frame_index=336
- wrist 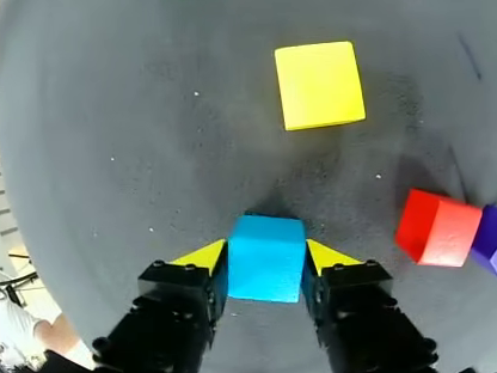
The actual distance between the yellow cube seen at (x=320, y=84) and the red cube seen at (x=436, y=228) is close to 78 millimeters.
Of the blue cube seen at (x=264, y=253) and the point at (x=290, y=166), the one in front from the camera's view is the blue cube seen at (x=264, y=253).
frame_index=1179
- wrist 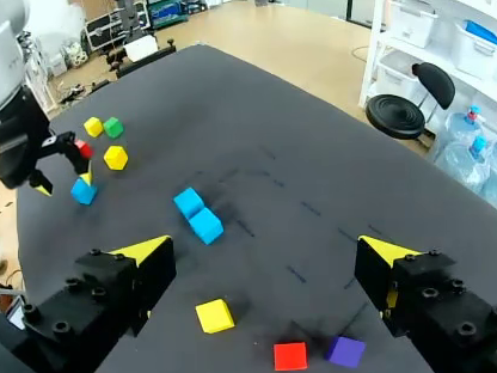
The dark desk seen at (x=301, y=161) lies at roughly 392 millimeters from the camera.
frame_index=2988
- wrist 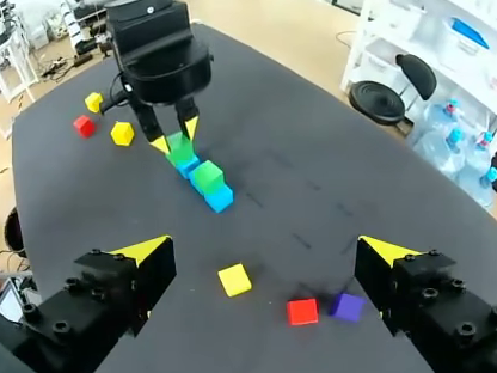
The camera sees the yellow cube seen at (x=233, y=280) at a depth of 284 millimeters.
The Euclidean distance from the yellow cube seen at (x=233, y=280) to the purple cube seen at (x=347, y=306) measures 138 millimeters.
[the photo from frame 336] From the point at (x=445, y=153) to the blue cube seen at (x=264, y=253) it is 106 millimeters.
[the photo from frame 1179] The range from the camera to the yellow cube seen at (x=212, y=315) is 241 millimeters.
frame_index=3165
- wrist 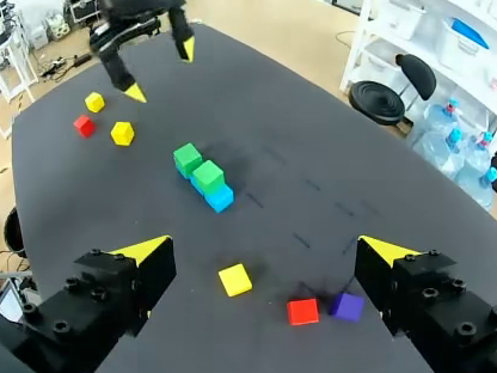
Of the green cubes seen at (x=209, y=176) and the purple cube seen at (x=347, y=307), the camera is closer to the purple cube.
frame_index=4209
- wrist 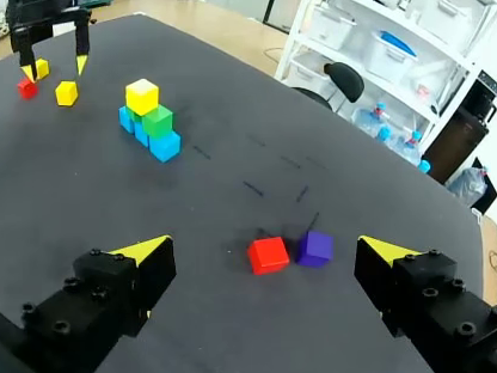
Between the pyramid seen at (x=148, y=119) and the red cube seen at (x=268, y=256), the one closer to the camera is the red cube.
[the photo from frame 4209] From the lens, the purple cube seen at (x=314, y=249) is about 262 millimeters away.
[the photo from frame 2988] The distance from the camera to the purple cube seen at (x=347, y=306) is 262 millimeters.
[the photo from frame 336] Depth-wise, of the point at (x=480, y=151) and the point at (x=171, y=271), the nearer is the point at (x=171, y=271).
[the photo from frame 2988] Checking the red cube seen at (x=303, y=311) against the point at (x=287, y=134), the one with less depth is the red cube seen at (x=303, y=311).
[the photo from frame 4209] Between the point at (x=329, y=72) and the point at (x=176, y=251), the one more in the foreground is the point at (x=176, y=251).
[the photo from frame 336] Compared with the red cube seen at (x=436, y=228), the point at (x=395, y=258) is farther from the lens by 34 millimeters.
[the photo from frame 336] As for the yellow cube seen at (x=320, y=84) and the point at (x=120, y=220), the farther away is the point at (x=120, y=220).
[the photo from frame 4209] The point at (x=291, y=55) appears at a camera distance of 1557 millimeters.
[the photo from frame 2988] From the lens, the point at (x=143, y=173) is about 397 millimeters away.
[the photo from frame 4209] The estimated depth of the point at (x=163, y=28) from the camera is 600 millimeters.
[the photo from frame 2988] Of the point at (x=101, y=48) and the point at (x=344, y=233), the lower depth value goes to the point at (x=344, y=233).
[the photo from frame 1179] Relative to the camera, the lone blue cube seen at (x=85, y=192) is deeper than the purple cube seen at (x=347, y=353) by 165 millimeters.
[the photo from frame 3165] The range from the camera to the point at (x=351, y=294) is 298 millimeters.
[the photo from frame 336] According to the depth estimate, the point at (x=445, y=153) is 104 millimeters from the camera.
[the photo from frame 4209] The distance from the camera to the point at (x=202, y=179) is 324 millimeters.
